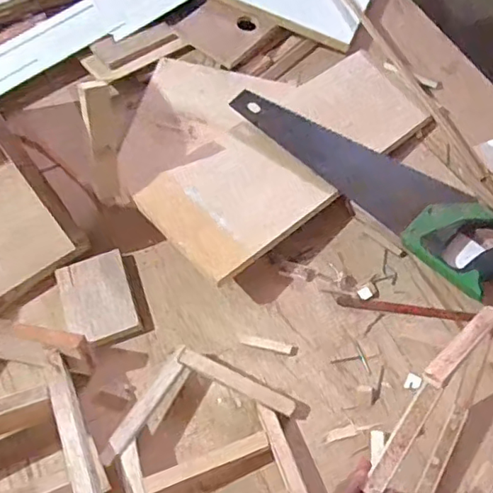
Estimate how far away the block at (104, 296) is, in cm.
69.4
